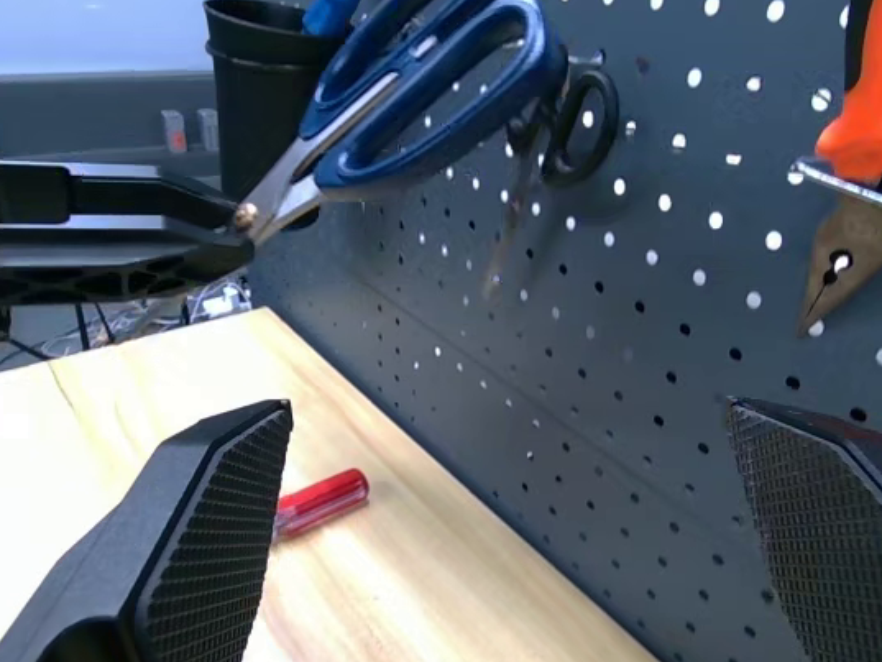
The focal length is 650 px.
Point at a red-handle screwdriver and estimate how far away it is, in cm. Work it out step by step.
Pixel: (321, 498)
Opposite edges: (309, 485), (326, 522)
Size in pixels = sqrt((326 - 309)**2 + (522 - 485)**2) = 41 px
Actual size ~ 2.6 cm
Depth = focal length * actual size / size in pixels = 650 * 2.6 / 41 = 41.2 cm
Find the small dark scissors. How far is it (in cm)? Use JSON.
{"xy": [557, 130], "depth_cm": 26.8}
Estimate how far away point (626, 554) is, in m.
0.33
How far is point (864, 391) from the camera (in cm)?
21.0
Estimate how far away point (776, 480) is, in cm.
9.1
